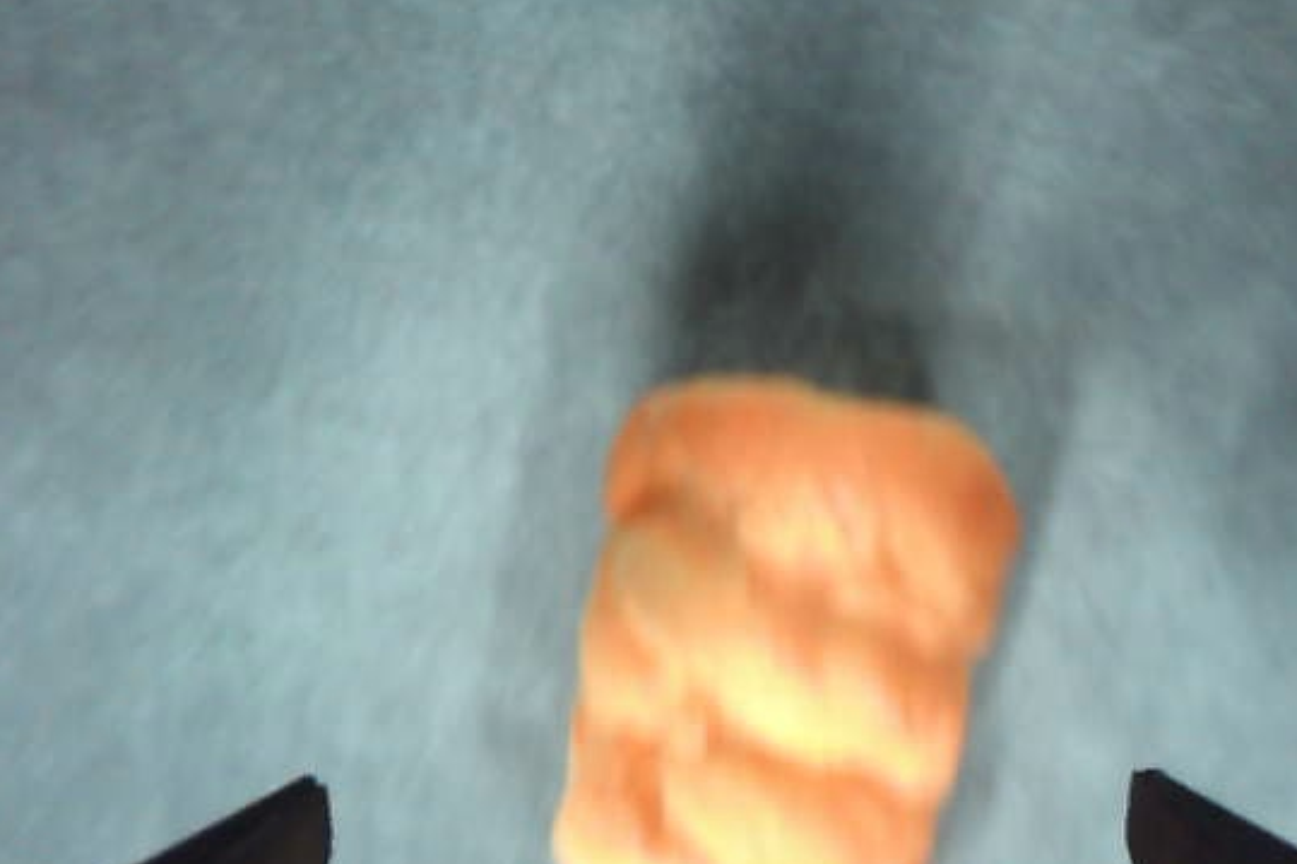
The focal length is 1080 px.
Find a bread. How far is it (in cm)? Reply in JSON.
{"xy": [800, 573], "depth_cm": 13.8}
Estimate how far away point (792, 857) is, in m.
0.142
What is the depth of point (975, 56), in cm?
15.5
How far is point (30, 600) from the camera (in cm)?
19.8
